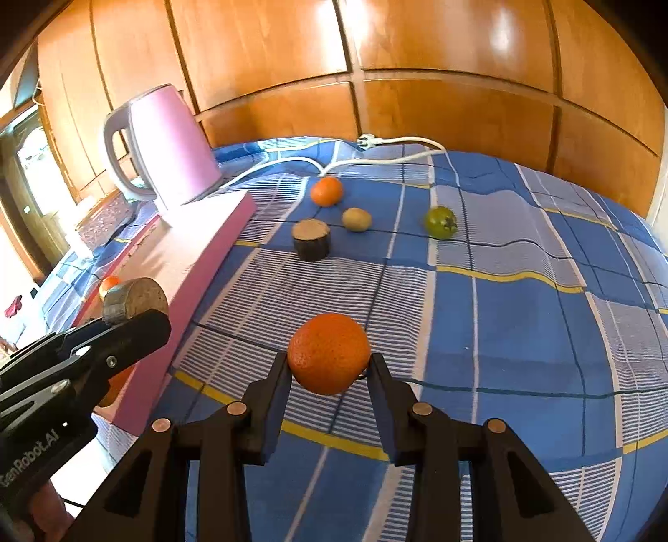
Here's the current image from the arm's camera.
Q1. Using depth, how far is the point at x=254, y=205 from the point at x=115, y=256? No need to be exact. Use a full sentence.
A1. The 3D distance between the point at x=254, y=205 and the point at x=115, y=256 comes to 0.33 m.

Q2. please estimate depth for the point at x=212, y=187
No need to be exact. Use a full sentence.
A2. The distance from the camera to the point at x=212, y=187 comes out to 0.40 m.

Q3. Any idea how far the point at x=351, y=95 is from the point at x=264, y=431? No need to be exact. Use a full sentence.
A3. A straight line from the point at x=351, y=95 to the point at x=264, y=431 would be 0.51 m long.

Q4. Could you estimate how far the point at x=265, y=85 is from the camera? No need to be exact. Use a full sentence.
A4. Measured from the camera, the point at x=265, y=85 is 0.39 m away.

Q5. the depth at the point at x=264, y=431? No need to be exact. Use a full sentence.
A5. The point at x=264, y=431 appears at a camera distance of 0.07 m.

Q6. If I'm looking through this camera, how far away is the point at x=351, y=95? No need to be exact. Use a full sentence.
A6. From where the picture was taken, the point at x=351, y=95 is about 0.37 m away.

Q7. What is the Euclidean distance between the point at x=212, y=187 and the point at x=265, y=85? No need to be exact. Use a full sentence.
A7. Measured in 3D, the distance from the point at x=212, y=187 to the point at x=265, y=85 is 0.25 m.

